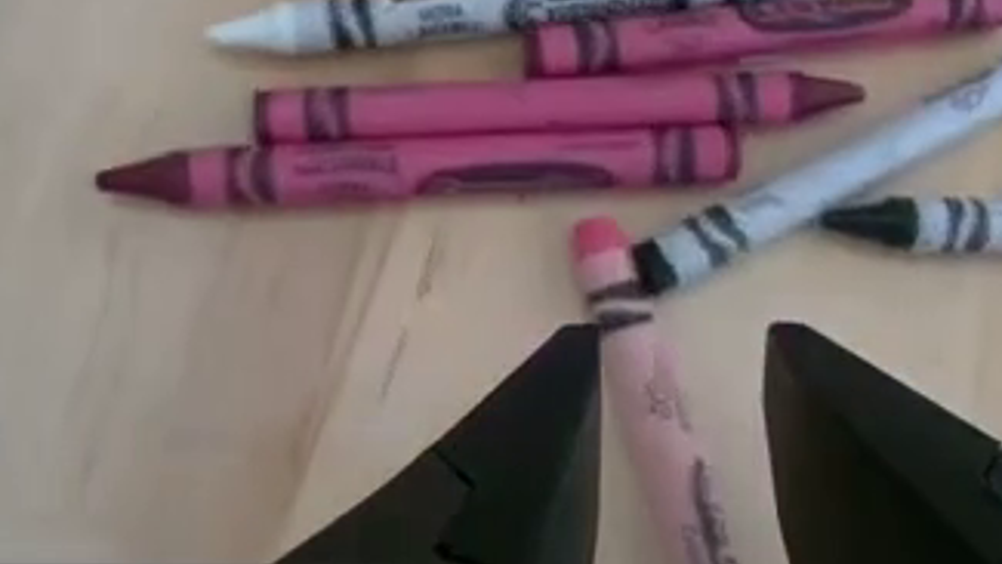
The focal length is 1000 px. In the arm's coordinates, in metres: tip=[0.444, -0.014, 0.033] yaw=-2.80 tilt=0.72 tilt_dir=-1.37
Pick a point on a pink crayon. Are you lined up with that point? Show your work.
Pink crayon: pixel (642, 368)
Going straight down, the gripper lands at: (645, 401)
Offset right in the image ≈ 0.000 m
Offset up in the image ≈ 0.004 m
Image right, in the arm's axes = (cos(yaw), sin(yaw)) = (cos(-2.80), sin(-2.80)) = (-0.942, -0.335)
Image up, in the arm's axes = (-sin(yaw), cos(yaw)) = (0.335, -0.942)
Move = offset right * image right + offset up * image up = 0.000 * (-0.942, -0.335) + 0.004 * (0.335, -0.942) = (0.001, -0.004) m
Target = tip + move = (0.444, -0.014) + (0.001, -0.004) = (0.445, -0.018) m
Length of the move = sqrt(0.001^2 + (-0.004)^2) = 0.004 m
Lined up (within 0.02 m)? 0.004 < 0.02, so yes
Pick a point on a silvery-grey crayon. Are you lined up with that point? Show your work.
Silvery-grey crayon: pixel (738, 226)
Going straight down, the gripper lands at: (645, 401)
Offset right in the image ≈ 0.014 m
Offset up in the image ≈ 0.024 m
Image right, in the arm's axes = (cos(yaw), sin(yaw)) = (cos(-2.80), sin(-2.80)) = (-0.942, -0.335)
Image up, in the arm's axes = (-sin(yaw), cos(yaw)) = (0.335, -0.942)
Move = offset right * image right + offset up * image up = 0.014 * (-0.942, -0.335) + 0.024 * (0.335, -0.942) = (-0.005, -0.027) m
Target = tip + move = (0.444, -0.014) + (-0.005, -0.027) = (0.439, -0.041) m
Length of the move = sqrt((-0.005)^2 + (-0.027)^2) = 0.027 m
Lined up (within 0.02 m)? 0.027 >= 0.02, so no
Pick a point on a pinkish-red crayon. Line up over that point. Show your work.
Pinkish-red crayon: pixel (784, 26)
Going straight down, the gripper lands at: (645, 401)
Offset right in the image ≈ 0.022 m
Offset up in the image ≈ 0.057 m
Image right, in the arm's axes = (cos(yaw), sin(yaw)) = (cos(-2.80), sin(-2.80)) = (-0.942, -0.335)
Image up, in the arm's axes = (-sin(yaw), cos(yaw)) = (0.335, -0.942)
Move = offset right * image right + offset up * image up = 0.022 * (-0.942, -0.335) + 0.057 * (0.335, -0.942) = (-0.002, -0.061) m
Target = tip + move = (0.444, -0.014) + (-0.002, -0.061) = (0.442, -0.075) m
Length of the move = sqrt((-0.002)^2 + (-0.061)^2) = 0.061 m
Lined up to begin with (within 0.02 m)? 0.061 >= 0.02, so no
